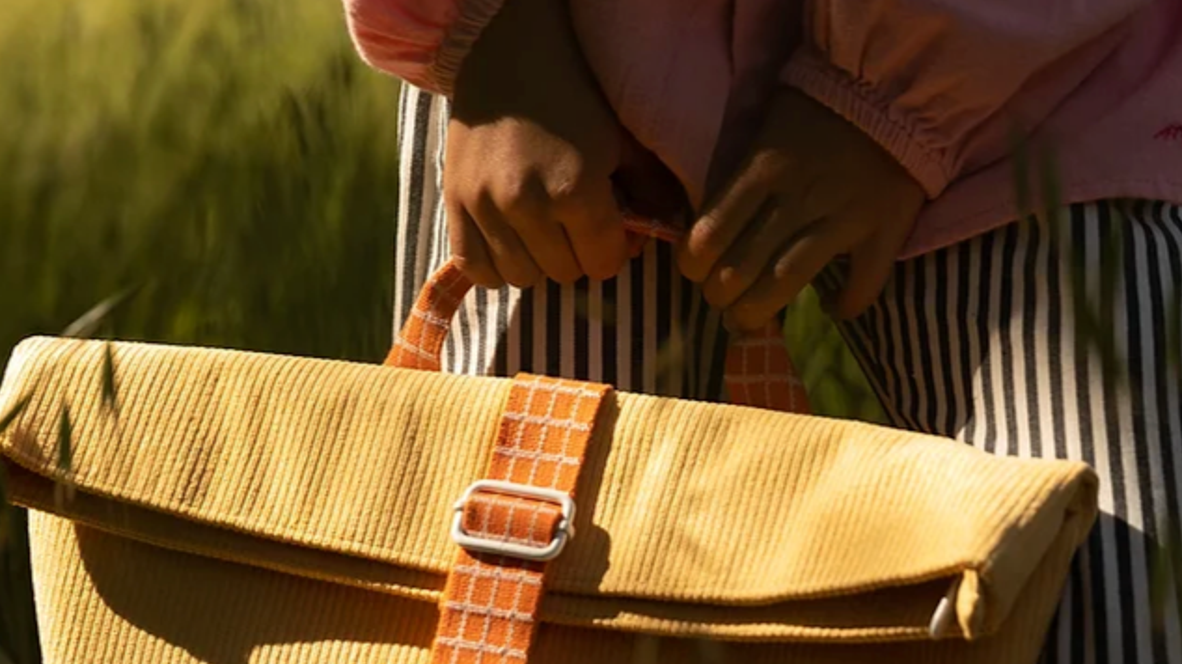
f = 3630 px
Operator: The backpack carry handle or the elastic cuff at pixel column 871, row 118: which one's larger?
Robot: backpack carry handle
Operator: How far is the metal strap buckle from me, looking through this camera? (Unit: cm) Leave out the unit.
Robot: 109.7
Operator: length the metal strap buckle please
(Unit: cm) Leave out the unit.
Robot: 3.7
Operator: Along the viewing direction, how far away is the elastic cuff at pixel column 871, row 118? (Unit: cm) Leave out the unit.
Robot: 111.4
